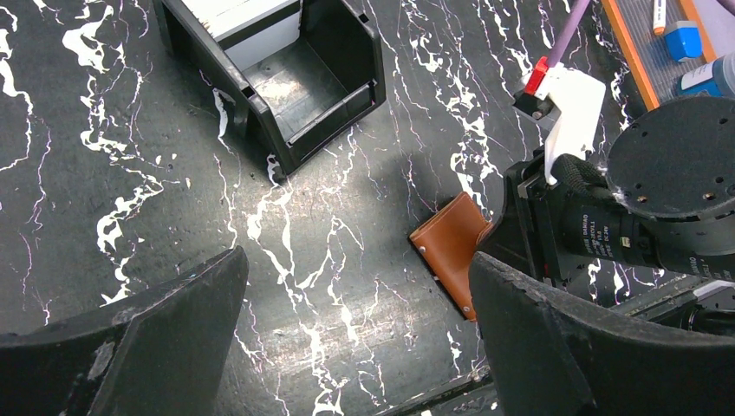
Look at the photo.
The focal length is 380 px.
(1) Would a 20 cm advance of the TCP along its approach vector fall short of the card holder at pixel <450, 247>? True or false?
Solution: False
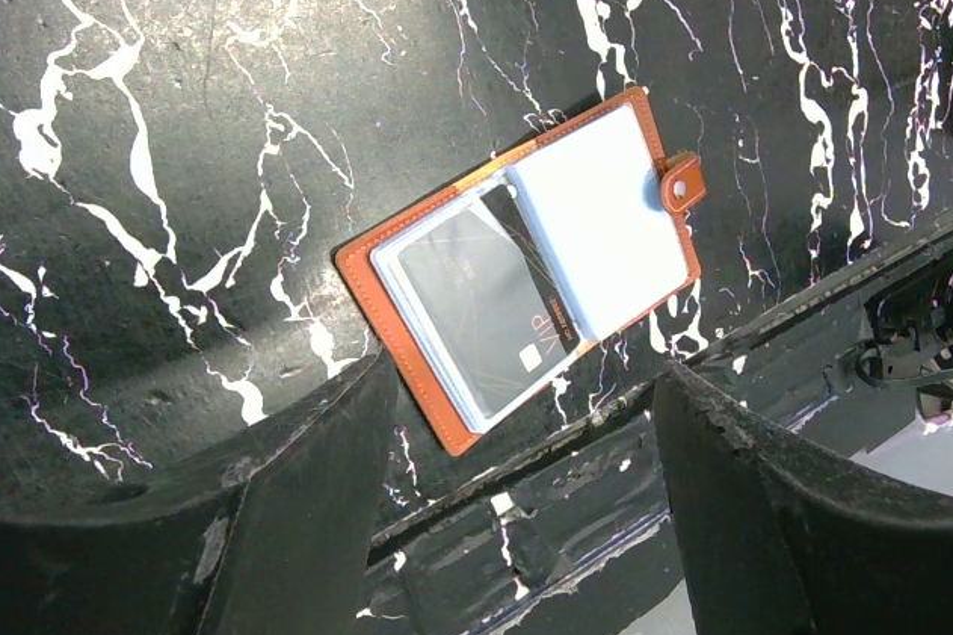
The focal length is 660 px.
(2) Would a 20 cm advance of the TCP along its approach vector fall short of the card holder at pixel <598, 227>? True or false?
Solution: False
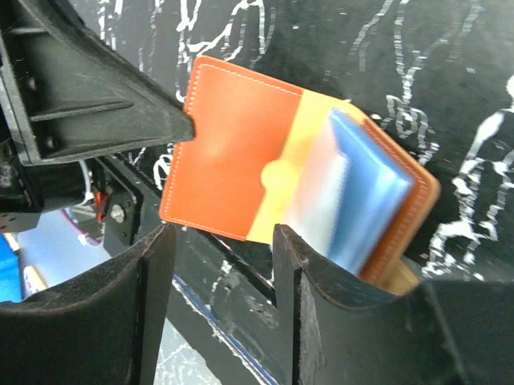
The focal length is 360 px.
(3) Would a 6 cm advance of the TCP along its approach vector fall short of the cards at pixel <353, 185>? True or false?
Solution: False
